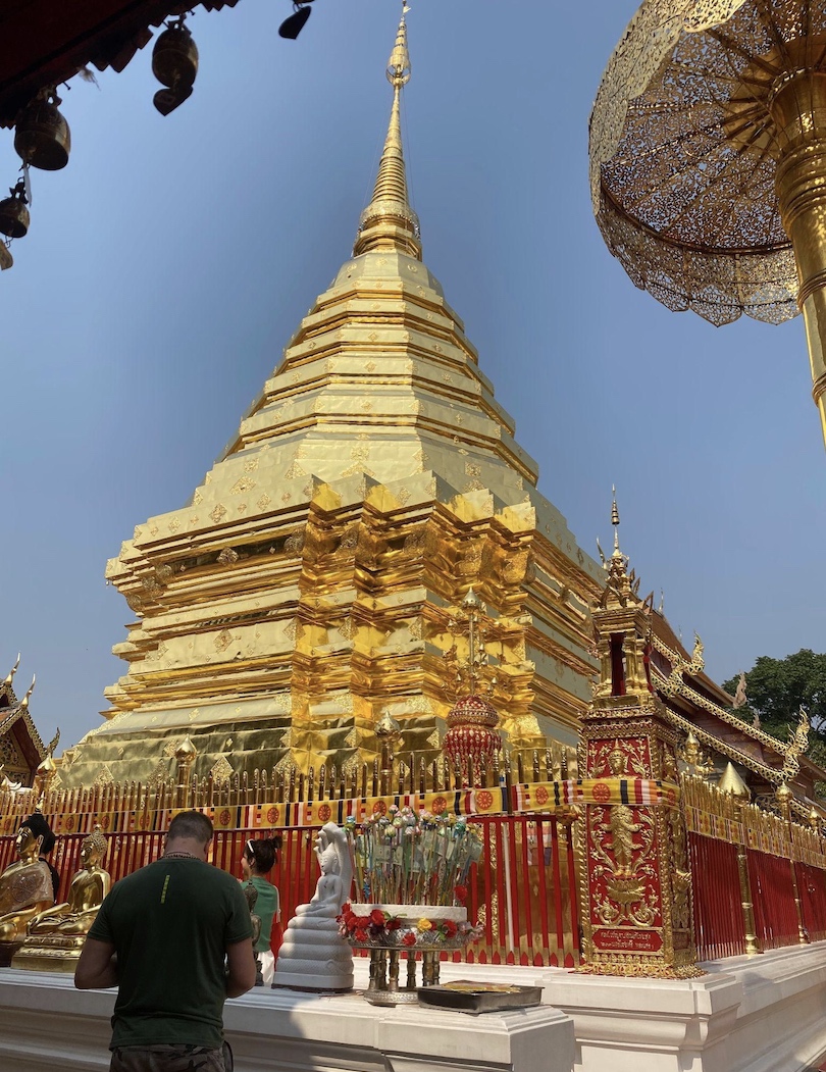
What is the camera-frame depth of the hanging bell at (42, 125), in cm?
425.8
